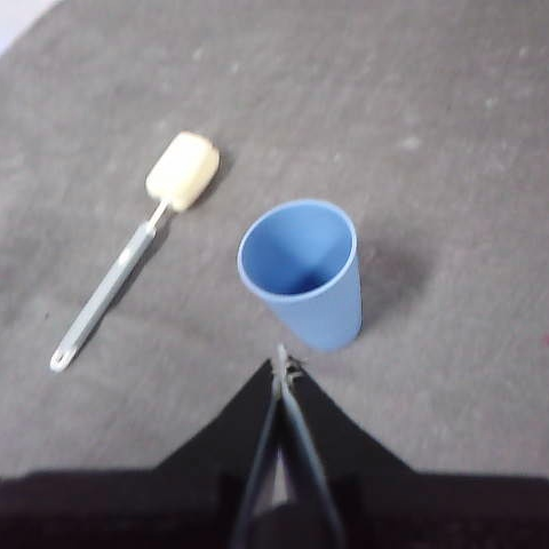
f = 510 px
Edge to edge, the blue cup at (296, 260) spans eight centimetres.
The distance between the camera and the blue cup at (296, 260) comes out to forty-one centimetres.
